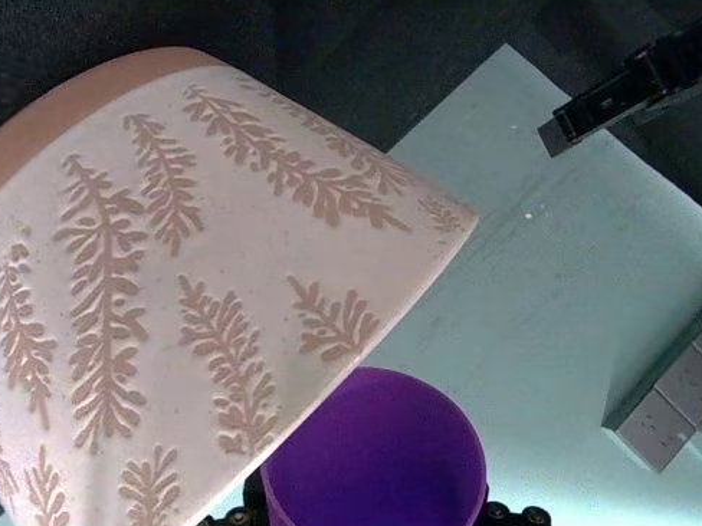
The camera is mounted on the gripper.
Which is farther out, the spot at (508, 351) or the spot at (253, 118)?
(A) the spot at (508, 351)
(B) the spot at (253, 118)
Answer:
(A)
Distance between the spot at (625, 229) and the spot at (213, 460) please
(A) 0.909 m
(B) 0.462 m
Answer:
(A)
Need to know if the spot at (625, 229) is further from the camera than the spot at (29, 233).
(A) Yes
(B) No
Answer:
(A)
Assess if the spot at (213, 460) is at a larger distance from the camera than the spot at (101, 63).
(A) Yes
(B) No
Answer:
(B)
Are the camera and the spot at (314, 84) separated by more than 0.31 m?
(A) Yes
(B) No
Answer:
(B)
